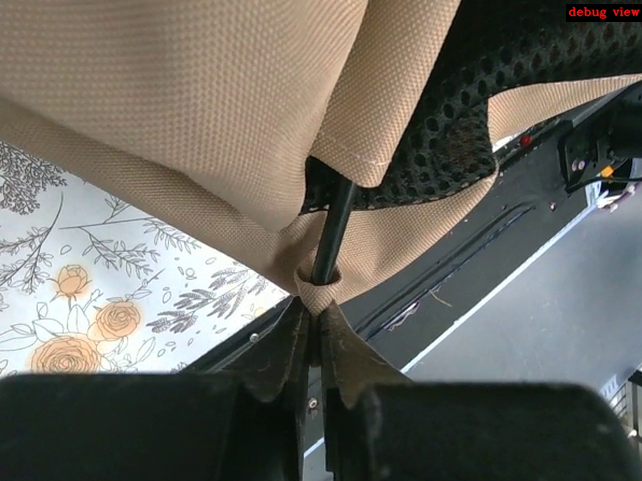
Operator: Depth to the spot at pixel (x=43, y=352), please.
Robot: Approximately 26.2 cm.
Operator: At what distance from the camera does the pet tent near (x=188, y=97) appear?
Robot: Approximately 6.8 cm.
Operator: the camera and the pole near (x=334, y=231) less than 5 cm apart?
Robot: No.
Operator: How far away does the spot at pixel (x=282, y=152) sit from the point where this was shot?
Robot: Approximately 8.7 cm.
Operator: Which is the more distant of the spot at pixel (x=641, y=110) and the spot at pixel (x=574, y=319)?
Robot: The spot at pixel (x=574, y=319).
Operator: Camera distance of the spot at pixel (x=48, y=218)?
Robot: Approximately 24.8 cm.
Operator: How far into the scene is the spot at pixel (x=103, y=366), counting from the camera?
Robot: Approximately 28.3 cm.
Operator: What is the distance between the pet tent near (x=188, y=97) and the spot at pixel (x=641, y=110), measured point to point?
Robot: Approximately 57.4 cm.
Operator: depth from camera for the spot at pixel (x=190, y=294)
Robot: Approximately 30.2 cm.
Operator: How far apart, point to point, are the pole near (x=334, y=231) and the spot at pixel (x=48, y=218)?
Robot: Approximately 21.2 cm.
